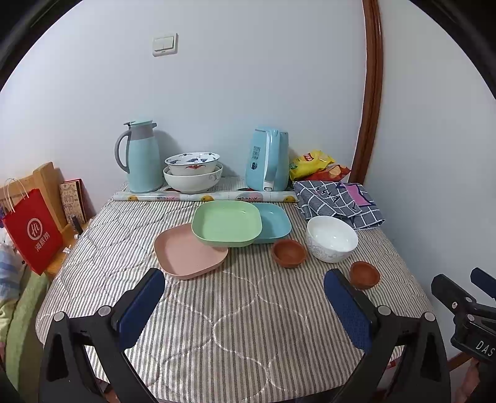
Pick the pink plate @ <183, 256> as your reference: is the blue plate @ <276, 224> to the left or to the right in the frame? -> right
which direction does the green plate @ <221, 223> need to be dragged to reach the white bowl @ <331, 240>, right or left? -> right
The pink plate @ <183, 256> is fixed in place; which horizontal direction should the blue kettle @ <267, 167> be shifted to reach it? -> left
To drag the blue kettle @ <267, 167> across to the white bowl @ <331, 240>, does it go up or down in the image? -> down
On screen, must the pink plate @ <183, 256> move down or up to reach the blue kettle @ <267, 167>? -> up
